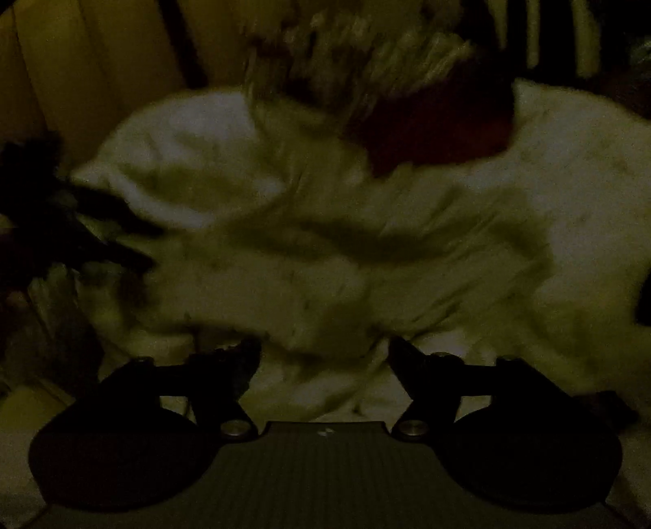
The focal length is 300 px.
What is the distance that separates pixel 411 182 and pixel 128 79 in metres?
1.459

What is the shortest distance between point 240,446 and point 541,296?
317 millimetres

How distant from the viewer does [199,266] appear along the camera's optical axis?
0.293 meters

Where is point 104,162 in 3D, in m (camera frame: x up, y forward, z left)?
(0.171, 0.359, 0.345)

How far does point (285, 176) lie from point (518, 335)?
0.346 meters

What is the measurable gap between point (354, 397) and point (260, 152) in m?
0.334

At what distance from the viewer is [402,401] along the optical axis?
23.2cm

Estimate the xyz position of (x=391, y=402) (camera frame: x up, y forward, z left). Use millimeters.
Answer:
(-106, 233, -52)

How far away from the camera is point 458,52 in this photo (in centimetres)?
47.4

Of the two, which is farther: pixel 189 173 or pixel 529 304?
pixel 189 173

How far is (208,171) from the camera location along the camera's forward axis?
351mm

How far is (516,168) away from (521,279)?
27.5cm

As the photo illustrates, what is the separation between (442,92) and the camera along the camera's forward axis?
1.671 ft

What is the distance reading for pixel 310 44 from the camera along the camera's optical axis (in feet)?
1.478

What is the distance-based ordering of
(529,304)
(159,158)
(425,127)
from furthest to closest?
(425,127)
(159,158)
(529,304)

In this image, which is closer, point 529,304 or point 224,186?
point 529,304

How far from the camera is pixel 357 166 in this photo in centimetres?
57.6

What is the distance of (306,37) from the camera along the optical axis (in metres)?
0.443

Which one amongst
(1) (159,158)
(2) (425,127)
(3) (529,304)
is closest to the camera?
(3) (529,304)

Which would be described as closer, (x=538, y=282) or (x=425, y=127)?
(x=538, y=282)

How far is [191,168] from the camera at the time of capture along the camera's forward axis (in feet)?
1.125

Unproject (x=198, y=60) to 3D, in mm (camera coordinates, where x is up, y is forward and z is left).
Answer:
(1084, 1189, 659)

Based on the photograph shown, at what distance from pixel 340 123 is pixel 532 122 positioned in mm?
505
